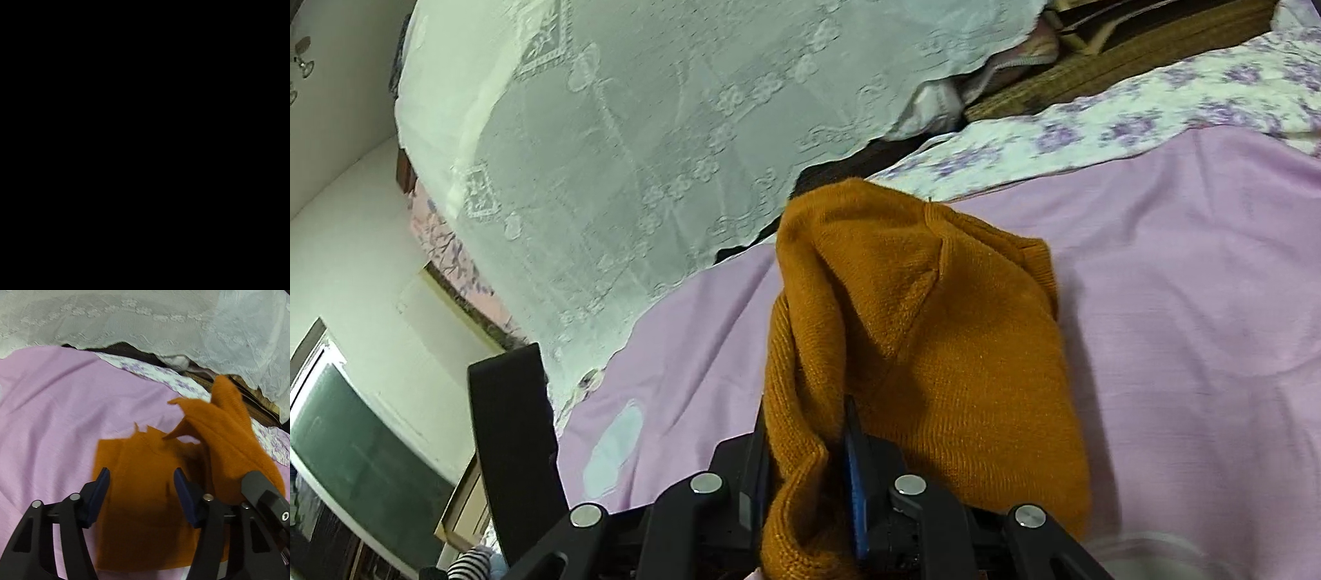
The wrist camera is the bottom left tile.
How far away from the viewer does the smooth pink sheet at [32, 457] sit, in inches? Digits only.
5.3
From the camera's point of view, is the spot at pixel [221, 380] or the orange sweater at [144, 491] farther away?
orange sweater at [144, 491]
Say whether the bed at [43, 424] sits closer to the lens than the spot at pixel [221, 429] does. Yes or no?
no
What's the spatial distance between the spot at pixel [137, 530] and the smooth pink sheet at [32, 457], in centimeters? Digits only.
16.0
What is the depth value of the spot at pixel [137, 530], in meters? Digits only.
0.122
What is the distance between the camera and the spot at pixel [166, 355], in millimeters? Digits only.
416
